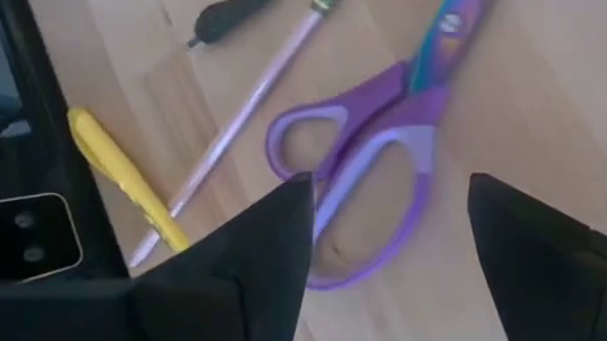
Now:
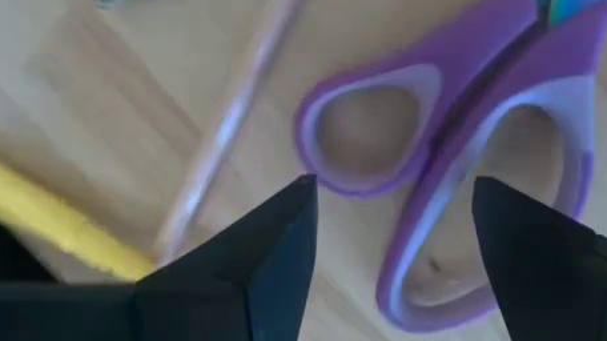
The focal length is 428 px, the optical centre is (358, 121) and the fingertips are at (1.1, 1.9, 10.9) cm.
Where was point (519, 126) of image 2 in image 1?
[392, 154]
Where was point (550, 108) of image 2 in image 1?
[405, 144]
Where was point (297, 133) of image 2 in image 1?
[267, 139]
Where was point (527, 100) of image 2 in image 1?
[394, 137]
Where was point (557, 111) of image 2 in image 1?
[409, 146]
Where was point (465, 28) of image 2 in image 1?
[364, 89]
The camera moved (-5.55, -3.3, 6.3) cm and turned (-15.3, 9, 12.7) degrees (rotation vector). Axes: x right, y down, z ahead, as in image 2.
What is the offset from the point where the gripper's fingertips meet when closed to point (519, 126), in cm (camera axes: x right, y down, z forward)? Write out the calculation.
In image 1: (392, 154)
Lens distortion: small
Without the rotation = (392, 154) rotated by (15.3, -9, -12.7) degrees = (318, 38)
Parallax in x = 318 − 519 = -201 px
Pixels from centre = 318 − 358 = -40 px
Depth = (focal length × move right − pixels from centre × move ahead) ÷ parallax = (428 × (-5.55) − (-40) × 6.3) ÷ (-201) = (-2375.4 − (-252)) ÷ (-201) = -2123.4 ÷ (-201) = 10.6 cm
Right of the camera = (x − centre x) × depth ÷ focal length = (519 − 358) × 10.6 ÷ 428 = 4.0 cm
Down from the camera = (y − centre y) × depth ÷ focal length = (126 − 121) × 10.6 ÷ 428 = 0.1 cm
Offset = (right, down, depth) − fingertips = (4.0, 0.1, 10.6) − (1.1, 1.9, 10.9) = (2.9, -1.8, -0.3) cm
Would closing now pinch that exact spot? maybe
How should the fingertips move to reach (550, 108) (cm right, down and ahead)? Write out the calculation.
In image 1: (405, 144)
Lens distortion: small
Without the rotation = (405, 144) rotated by (15.3, -9, -12.7) degrees = (329, 26)
Parallax in x = 329 − 550 = -221 px
Pixels from centre = 329 − 358 = -29 px
Depth = (focal length × move right − pixels from centre × move ahead) ÷ parallax = (428 × (-5.55) − (-29) × 6.3) ÷ (-221) = (-2375.4 − (-182.7)) ÷ (-221) = -2192.7 ÷ (-221) = 9.9 cm
Right of the camera = (x − centre x) × depth ÷ focal length = (550 − 358) × 9.9 ÷ 428 = 4.4 cm
Down from the camera = (y − centre y) × depth ÷ focal length = (108 − 121) × 9.9 ÷ 428 = -0.3 cm
Offset = (right, down, depth) − fingertips = (4.4, -0.3, 9.9) − (1.1, 1.9, 10.9) = (3.3, -2.2, -1.0) cm
Would closing now pinch that exact spot? no
